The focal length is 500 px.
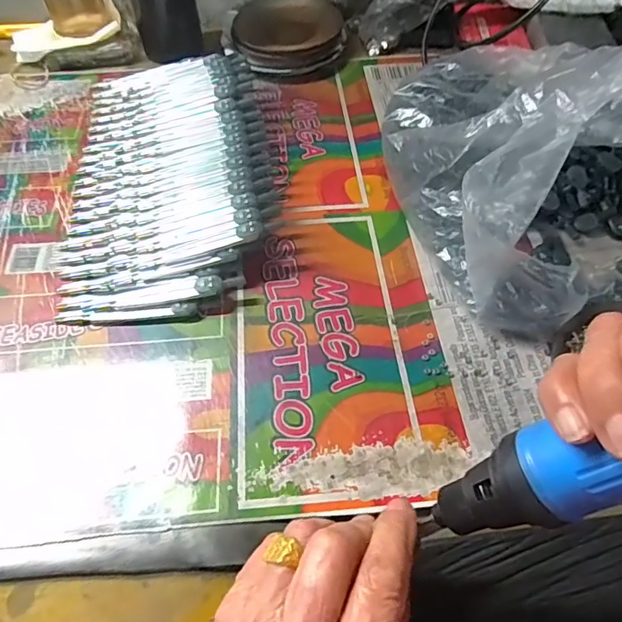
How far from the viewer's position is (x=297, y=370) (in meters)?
0.325

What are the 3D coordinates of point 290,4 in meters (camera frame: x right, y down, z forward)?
(-0.023, -0.346, 0.556)

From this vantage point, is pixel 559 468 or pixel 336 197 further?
pixel 336 197

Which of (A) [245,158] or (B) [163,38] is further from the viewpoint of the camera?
(B) [163,38]

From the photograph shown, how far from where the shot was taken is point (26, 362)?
0.329 meters

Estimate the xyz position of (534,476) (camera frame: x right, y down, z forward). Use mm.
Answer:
(75, 56, 169)

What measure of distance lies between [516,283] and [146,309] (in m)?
0.245

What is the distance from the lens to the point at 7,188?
0.421 meters

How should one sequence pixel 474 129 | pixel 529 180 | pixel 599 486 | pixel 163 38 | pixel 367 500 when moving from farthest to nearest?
pixel 163 38
pixel 474 129
pixel 529 180
pixel 367 500
pixel 599 486

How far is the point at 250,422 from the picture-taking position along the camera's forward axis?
0.994 ft

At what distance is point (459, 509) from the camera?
195 mm

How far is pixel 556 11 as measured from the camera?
21.14 inches

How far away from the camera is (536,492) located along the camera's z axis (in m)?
0.169

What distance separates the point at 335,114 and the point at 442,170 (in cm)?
16.9

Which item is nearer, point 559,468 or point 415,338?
point 559,468

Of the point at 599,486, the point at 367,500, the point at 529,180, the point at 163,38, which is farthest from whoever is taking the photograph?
the point at 163,38

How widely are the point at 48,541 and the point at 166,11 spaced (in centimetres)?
48.6

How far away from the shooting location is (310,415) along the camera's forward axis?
30.6 centimetres

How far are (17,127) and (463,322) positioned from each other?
44.1cm

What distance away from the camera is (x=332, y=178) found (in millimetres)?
430

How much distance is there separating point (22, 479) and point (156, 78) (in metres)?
0.373

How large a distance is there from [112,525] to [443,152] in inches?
12.60

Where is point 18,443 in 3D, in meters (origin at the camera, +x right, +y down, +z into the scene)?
(-0.173, 0.078, 0.297)
